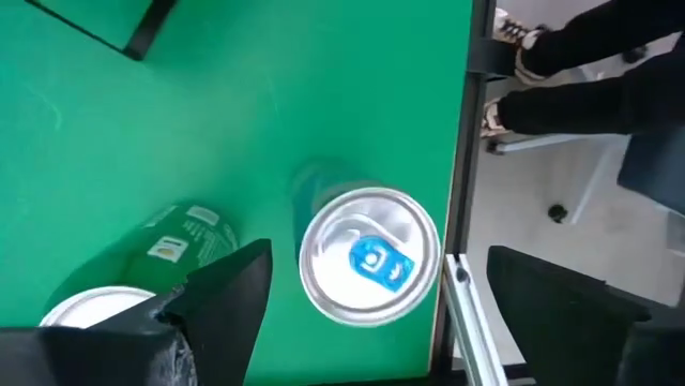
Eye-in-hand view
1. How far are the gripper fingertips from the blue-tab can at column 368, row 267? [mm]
7 millimetres
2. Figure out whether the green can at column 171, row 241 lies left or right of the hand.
left
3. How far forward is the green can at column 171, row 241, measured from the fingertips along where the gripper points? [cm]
3.7 centimetres
